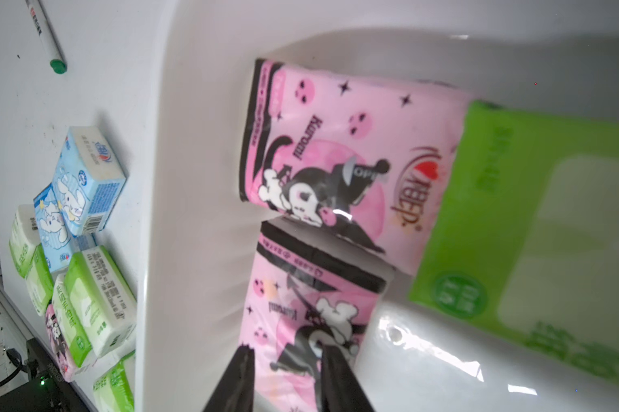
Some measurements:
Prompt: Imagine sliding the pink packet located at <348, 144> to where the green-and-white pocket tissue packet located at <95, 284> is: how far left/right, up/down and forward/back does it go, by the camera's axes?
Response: left: 17.6 cm, down: 7.8 cm, forward: 14.5 cm

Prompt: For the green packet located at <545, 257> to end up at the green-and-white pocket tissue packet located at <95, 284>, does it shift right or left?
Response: left

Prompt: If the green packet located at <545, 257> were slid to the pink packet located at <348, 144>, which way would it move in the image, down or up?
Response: up

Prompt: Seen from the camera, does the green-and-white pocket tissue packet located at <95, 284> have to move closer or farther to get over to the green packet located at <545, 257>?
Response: closer

